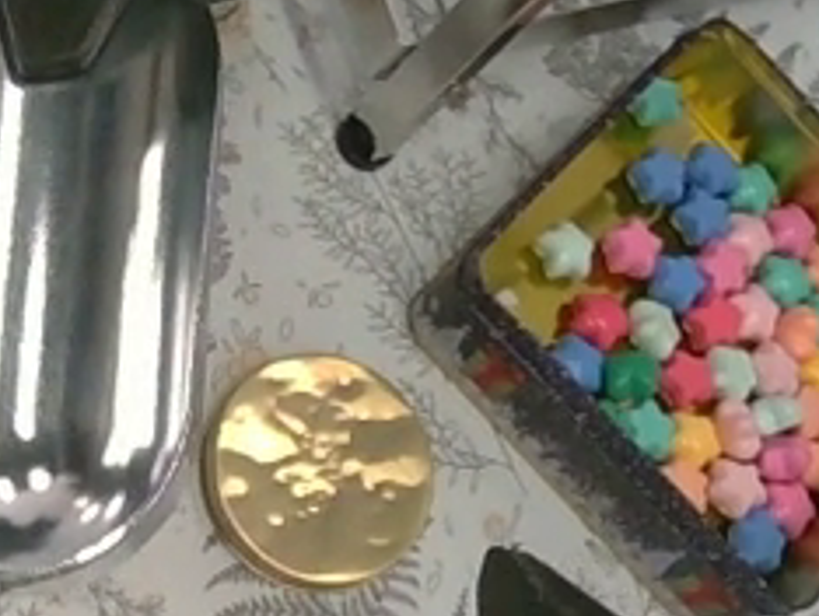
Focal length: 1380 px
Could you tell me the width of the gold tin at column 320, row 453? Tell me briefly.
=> Looks like 8.3 cm.
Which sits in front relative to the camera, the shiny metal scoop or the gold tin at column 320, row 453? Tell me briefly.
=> The shiny metal scoop, by the look of it.
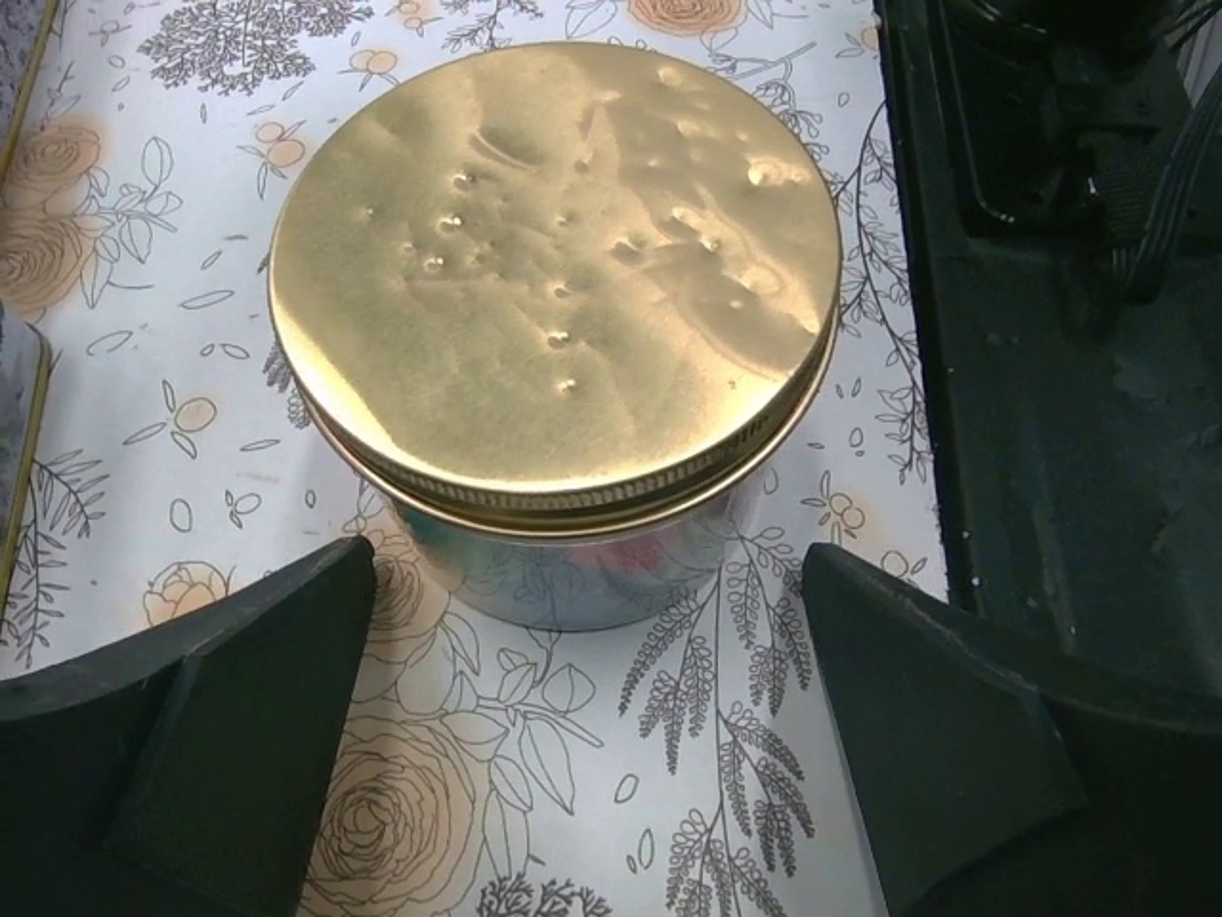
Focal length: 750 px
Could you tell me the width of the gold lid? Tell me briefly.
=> Looks like 7.8 cm.
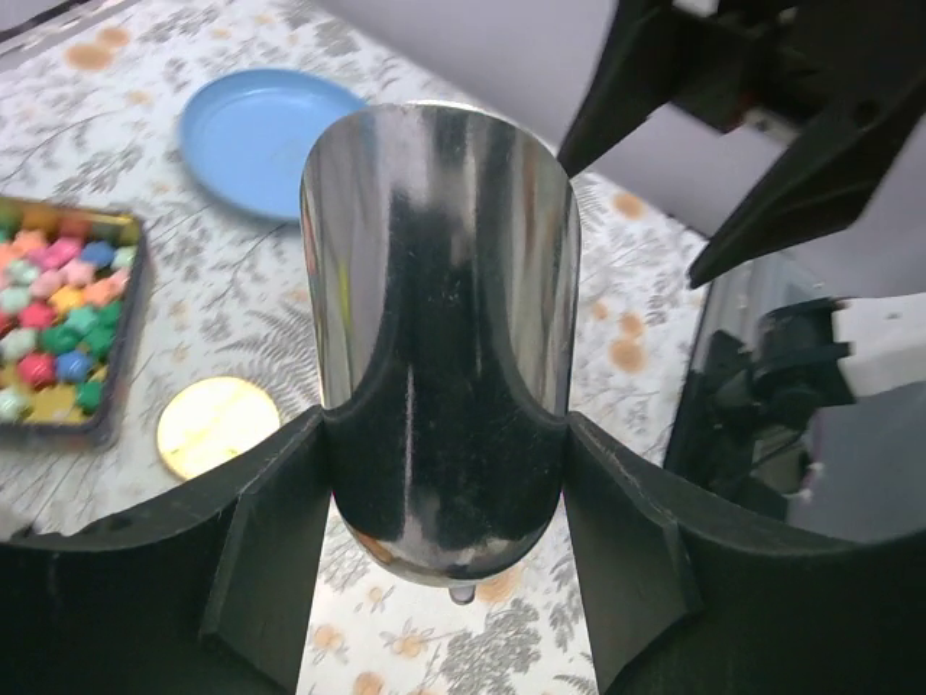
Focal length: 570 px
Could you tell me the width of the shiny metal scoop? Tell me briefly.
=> Looks like 5.6 cm.
